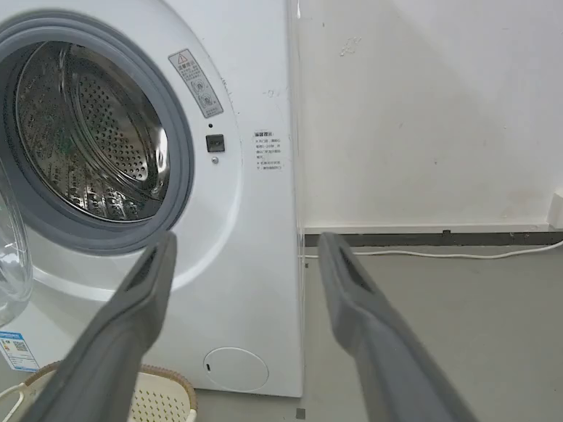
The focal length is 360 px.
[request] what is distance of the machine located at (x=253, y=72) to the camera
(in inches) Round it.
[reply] 15
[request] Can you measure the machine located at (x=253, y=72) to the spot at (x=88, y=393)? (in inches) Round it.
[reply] 15
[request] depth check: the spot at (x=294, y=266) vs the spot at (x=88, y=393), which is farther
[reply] spot at (x=294, y=266)
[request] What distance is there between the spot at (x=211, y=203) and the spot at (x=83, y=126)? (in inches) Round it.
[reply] 17
